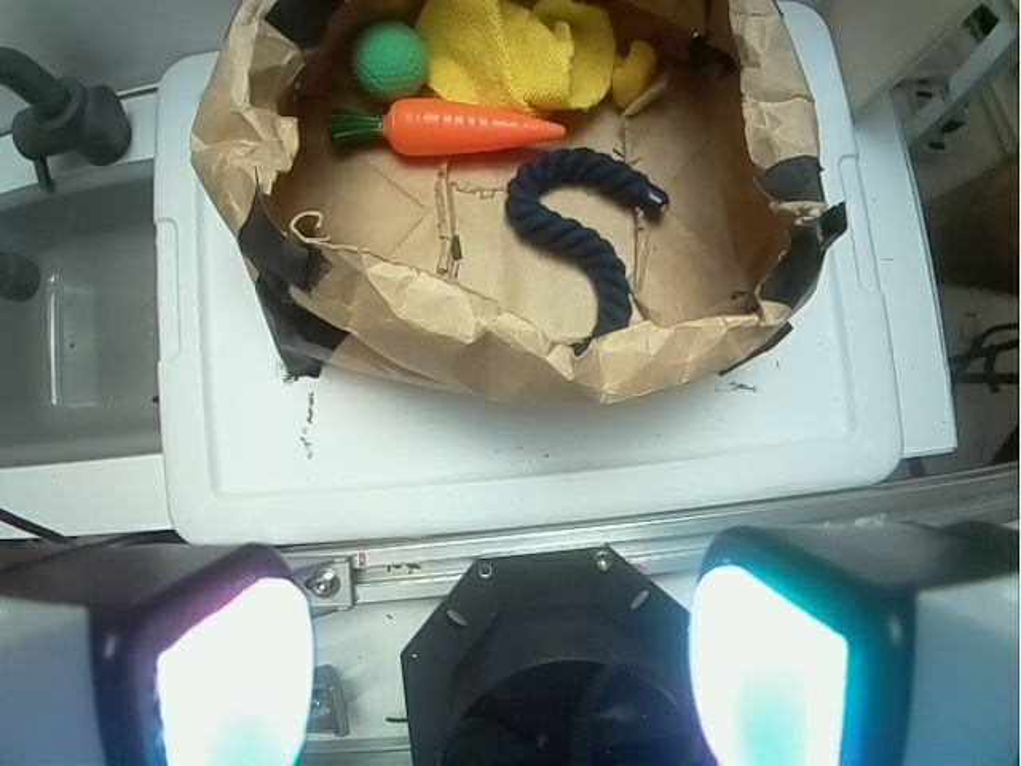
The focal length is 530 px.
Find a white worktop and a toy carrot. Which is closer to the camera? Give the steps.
White worktop: at (528, 457), depth: about 30.4 cm
Toy carrot: at (473, 130), depth: about 27.0 cm
Compare the depths: 27.0 < 30.4
Closer to the camera: toy carrot
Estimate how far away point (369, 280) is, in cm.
19.5
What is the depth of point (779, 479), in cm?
30.0
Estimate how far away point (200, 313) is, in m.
0.315
